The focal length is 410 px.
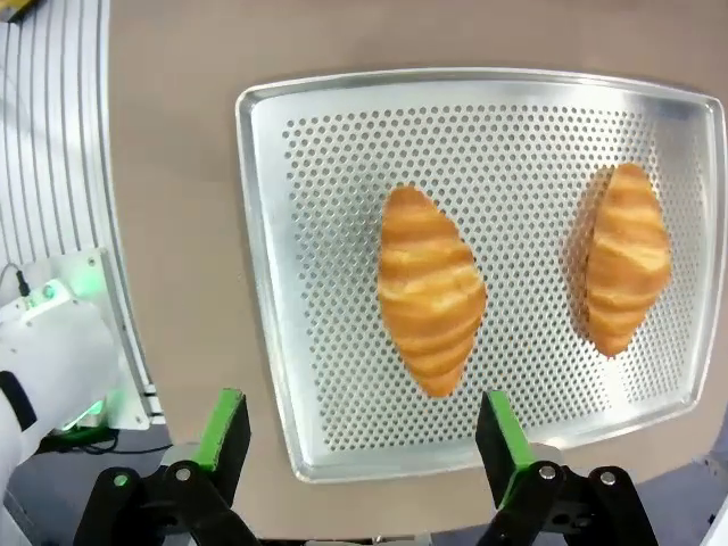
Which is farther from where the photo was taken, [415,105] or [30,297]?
[30,297]

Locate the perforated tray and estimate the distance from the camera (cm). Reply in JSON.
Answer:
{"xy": [272, 341], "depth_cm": 29.1}

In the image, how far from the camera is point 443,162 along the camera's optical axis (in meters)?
0.272

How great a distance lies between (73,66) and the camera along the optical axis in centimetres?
36.0

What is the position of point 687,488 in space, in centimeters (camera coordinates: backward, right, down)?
(-150.9, 173.4, 111.3)

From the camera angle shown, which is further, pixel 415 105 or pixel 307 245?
pixel 307 245

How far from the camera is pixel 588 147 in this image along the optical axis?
0.265m

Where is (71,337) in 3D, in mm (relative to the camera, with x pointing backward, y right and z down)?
(-372, -326, 62)

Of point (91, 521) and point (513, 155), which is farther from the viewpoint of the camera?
point (513, 155)

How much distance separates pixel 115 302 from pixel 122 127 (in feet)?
0.823

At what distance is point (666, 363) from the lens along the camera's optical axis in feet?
1.019

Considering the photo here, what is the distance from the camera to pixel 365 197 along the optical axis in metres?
0.274

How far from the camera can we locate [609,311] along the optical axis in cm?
26.0

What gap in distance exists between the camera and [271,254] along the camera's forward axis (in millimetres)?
283

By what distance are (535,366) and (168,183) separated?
1.028ft

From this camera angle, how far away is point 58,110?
1.225 feet

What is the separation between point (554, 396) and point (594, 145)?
206 millimetres

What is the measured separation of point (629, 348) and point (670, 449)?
174 mm
